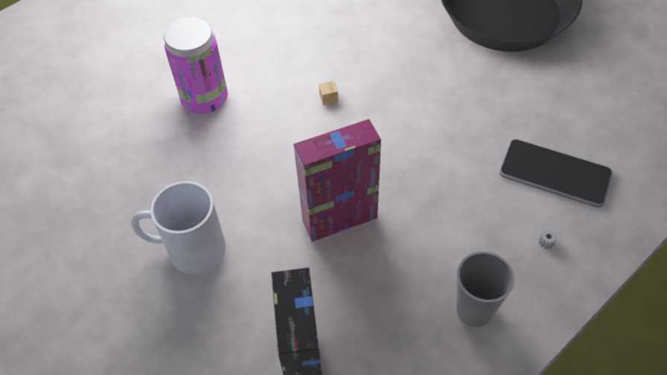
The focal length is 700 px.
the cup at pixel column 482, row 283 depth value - 890 mm
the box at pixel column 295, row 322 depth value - 698 mm
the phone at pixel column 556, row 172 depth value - 1013 mm
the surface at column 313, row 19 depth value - 1224 mm
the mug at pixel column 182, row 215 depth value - 952 mm
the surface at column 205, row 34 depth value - 1009 mm
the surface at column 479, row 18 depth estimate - 1209 mm
